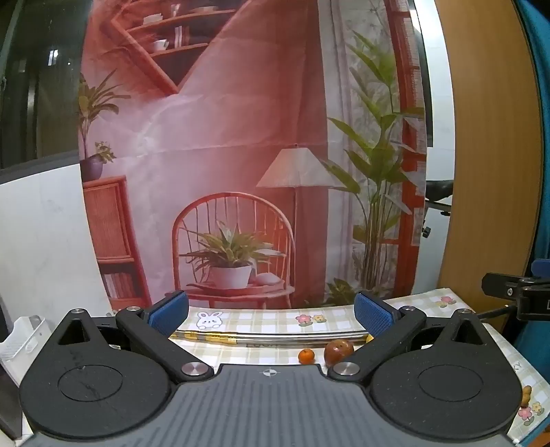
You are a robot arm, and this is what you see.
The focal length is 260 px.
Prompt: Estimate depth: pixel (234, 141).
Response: It's roughly 0.746 meters from the lens.

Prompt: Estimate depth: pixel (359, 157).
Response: It's roughly 0.773 meters from the lens.

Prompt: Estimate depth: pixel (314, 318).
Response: It's roughly 0.678 meters from the lens.

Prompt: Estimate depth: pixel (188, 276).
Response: It's roughly 0.882 meters from the lens.

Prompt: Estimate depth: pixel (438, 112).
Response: It's roughly 1.030 meters from the lens.

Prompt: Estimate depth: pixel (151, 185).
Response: It's roughly 0.774 meters from the lens.

